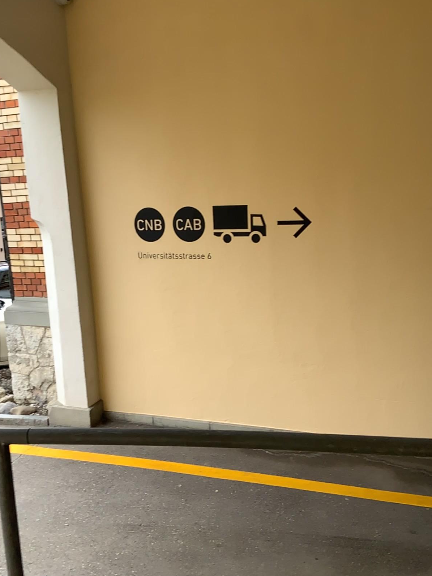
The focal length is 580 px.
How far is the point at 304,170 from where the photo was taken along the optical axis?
4.92 m

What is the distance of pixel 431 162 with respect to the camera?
180 inches

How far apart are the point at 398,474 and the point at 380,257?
1.78m

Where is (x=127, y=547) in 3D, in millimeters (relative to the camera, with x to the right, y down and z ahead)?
(-602, 1772, 3879)

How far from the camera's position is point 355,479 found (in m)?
4.64

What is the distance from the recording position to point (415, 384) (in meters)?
4.93

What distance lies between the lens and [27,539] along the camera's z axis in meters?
3.96

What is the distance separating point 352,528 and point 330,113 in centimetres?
319

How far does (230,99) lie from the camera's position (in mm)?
5023

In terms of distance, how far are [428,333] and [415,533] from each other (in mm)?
1620

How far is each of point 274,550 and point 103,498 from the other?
147cm

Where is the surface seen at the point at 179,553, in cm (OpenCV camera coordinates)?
(-25, 177, 381)

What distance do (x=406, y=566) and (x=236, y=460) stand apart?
1611 mm

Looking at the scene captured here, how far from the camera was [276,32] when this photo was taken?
4.77 meters

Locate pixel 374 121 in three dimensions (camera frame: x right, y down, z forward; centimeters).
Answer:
(126, -132, 464)

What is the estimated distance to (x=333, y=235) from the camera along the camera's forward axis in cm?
495

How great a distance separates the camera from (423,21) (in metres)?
4.39
